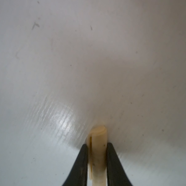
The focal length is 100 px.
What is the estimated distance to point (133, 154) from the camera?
9.5 centimetres

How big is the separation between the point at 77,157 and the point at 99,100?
42 millimetres

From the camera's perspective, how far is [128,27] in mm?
72

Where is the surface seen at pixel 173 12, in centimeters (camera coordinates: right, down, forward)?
(5.5, -5.2, 6.8)

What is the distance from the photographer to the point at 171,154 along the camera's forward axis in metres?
0.09

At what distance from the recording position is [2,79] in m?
0.09

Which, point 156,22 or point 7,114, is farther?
point 7,114

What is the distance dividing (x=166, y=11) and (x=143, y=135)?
9.1 centimetres

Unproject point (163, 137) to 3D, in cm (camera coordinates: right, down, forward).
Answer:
(6.2, 3.7, 9.0)

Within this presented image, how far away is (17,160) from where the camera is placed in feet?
0.34

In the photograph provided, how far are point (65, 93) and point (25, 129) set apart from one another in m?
0.05

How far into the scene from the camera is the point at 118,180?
0.06 m

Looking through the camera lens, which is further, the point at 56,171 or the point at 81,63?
the point at 56,171

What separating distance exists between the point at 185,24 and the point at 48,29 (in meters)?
0.10

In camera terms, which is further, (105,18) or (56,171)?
(56,171)

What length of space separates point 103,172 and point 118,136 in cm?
3.1

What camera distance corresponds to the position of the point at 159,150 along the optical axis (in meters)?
0.09

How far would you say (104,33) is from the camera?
0.241 feet

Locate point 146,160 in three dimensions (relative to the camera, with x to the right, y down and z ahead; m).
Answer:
(0.049, 0.058, 0.096)

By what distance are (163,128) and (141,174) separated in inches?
1.92

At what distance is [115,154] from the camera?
0.254 feet
